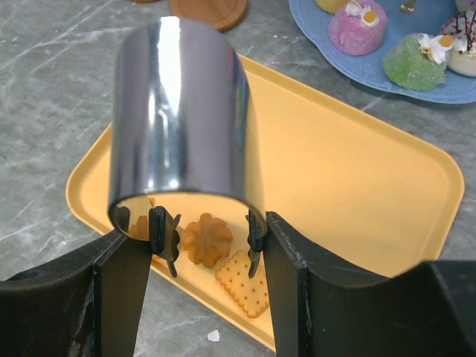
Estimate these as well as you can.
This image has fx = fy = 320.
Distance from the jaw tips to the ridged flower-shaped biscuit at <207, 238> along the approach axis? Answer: 5.5 centimeters from the fingertips.
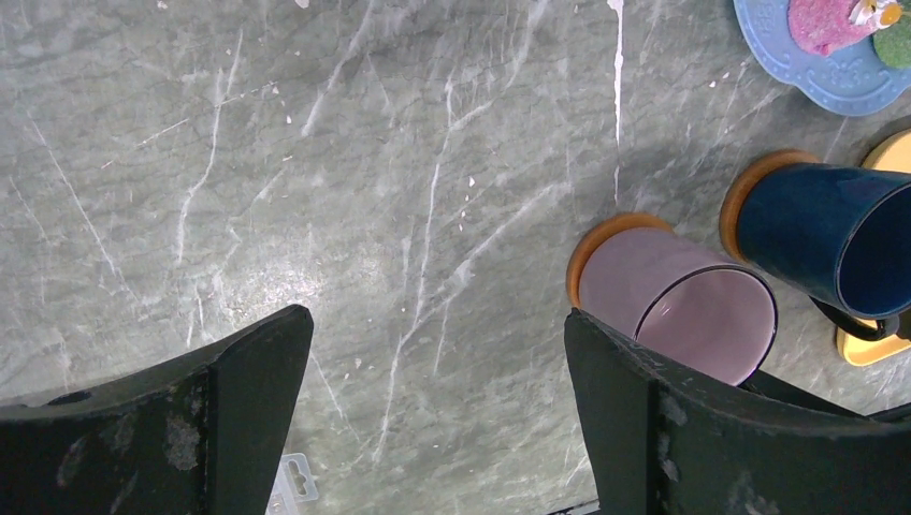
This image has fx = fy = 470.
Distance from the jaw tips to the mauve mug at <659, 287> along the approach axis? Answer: 7.0 centimeters from the fingertips.
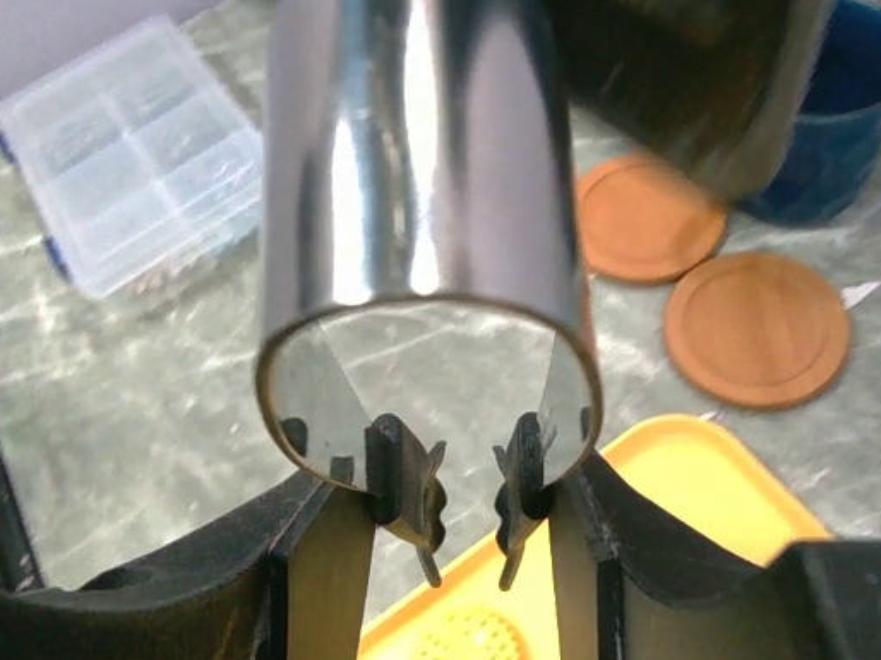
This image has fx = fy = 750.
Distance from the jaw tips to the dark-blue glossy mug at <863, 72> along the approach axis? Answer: 27.5 centimeters from the fingertips.
